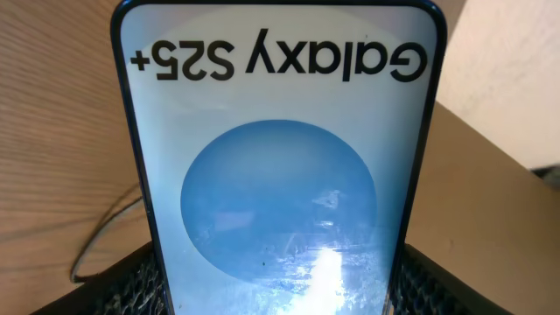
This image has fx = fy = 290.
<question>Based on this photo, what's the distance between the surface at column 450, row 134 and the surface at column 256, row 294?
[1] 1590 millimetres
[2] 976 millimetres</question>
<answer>[2] 976 millimetres</answer>
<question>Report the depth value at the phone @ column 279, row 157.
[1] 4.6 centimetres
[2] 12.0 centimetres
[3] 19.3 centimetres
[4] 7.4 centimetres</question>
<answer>[4] 7.4 centimetres</answer>
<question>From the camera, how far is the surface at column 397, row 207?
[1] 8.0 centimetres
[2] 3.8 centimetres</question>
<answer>[1] 8.0 centimetres</answer>
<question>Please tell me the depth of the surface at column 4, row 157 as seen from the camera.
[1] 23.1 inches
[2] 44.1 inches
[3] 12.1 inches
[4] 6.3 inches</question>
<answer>[4] 6.3 inches</answer>
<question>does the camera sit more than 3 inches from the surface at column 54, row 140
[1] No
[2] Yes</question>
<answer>[2] Yes</answer>
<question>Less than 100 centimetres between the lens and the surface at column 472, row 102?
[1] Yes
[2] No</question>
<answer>[1] Yes</answer>
